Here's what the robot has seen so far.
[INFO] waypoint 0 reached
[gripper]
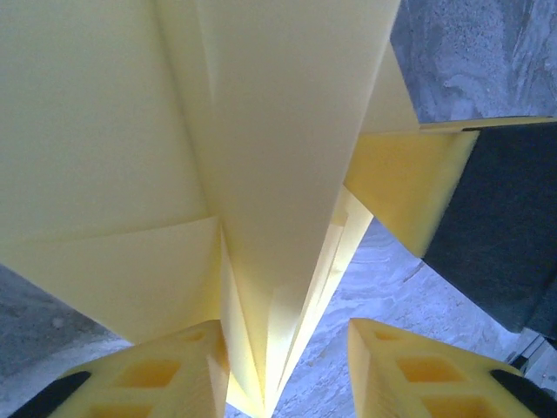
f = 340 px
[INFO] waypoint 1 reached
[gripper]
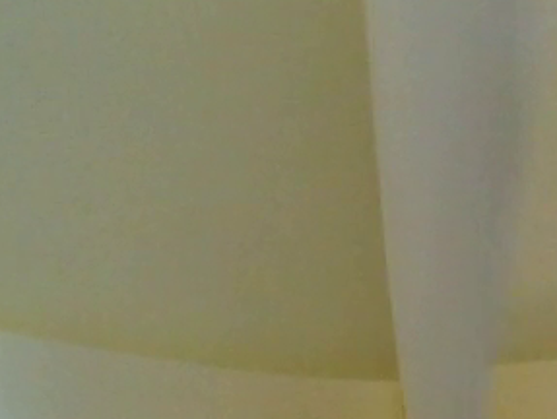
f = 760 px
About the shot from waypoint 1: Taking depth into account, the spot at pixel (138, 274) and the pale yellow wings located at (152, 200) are 8mm apart.
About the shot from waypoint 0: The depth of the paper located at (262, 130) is 81mm.
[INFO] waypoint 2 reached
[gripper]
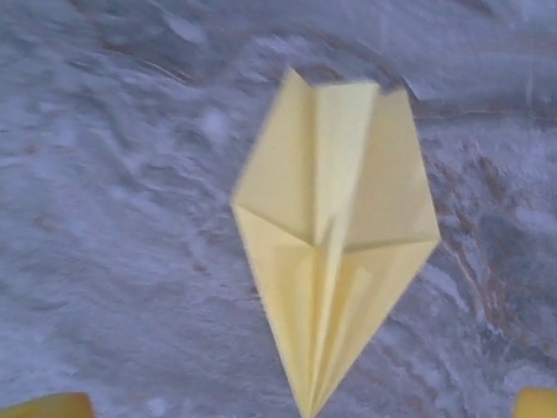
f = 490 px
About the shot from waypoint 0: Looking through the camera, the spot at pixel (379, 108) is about 103mm away.
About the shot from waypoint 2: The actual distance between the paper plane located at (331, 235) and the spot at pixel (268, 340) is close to 73mm.
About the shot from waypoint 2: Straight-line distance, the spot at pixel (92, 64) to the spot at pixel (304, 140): 143mm.
